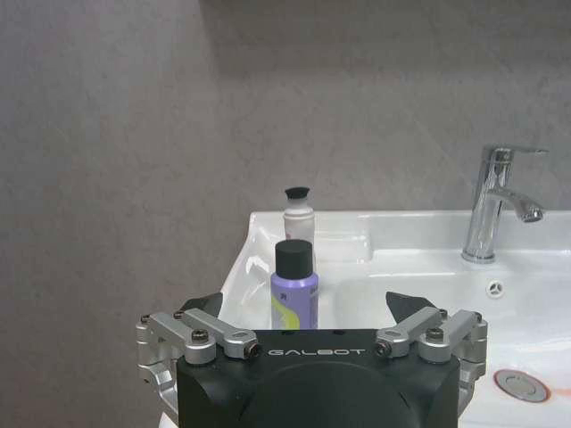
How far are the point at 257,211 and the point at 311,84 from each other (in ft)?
0.816

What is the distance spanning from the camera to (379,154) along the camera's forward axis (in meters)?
0.627

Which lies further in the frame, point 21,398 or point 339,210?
point 21,398

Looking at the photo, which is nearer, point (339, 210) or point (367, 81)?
point (367, 81)

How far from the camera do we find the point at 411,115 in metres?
0.608

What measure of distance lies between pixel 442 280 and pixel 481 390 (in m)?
0.160

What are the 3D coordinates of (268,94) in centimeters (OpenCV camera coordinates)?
(-3.4, -21.9, 61.0)

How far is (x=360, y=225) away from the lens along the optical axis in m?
0.631

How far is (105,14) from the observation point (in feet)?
1.932

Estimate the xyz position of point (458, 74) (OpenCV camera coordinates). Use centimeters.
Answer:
(28.8, -24.6, 58.7)

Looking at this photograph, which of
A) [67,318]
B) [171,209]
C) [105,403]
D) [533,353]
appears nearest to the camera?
[533,353]

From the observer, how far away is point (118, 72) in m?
0.612

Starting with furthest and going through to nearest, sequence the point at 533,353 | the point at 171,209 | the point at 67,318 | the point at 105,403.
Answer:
1. the point at 105,403
2. the point at 67,318
3. the point at 171,209
4. the point at 533,353

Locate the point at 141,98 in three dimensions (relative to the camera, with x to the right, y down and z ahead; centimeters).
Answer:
(-26.1, -21.7, 62.2)

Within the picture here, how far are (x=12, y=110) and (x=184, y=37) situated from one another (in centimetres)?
34.9

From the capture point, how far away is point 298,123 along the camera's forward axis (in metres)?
0.620

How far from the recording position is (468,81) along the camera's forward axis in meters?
0.589

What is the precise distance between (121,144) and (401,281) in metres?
0.551

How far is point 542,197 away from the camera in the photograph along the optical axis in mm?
646

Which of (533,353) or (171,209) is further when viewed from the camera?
(171,209)

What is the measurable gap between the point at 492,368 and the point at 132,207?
674 mm

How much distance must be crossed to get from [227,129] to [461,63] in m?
0.415

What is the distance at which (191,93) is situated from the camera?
61.6 cm
